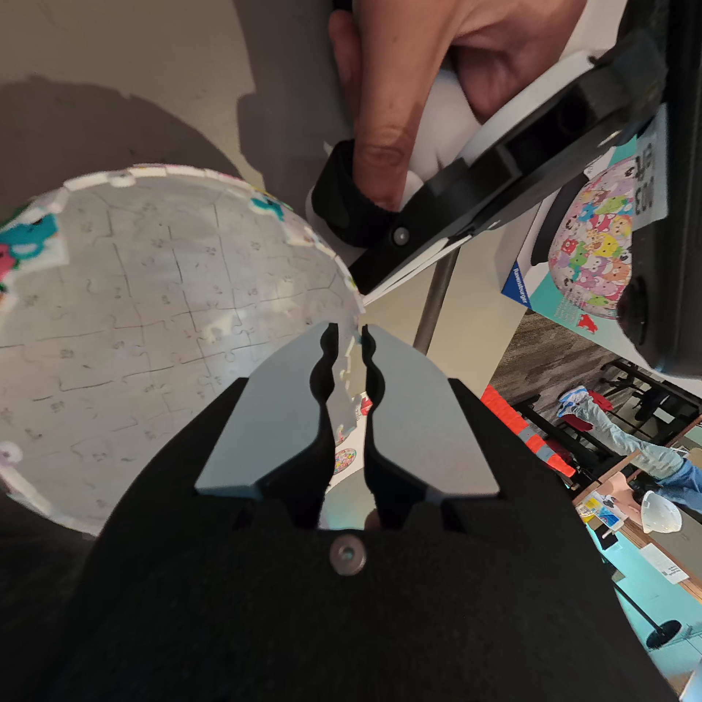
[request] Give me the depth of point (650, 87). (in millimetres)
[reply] 72mm.
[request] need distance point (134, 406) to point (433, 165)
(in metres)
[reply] 0.169m.
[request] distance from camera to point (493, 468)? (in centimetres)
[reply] 6.8cm.
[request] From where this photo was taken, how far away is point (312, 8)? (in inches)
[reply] 5.0in.
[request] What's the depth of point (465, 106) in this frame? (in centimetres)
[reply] 10.9cm.
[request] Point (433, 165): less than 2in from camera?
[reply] No.
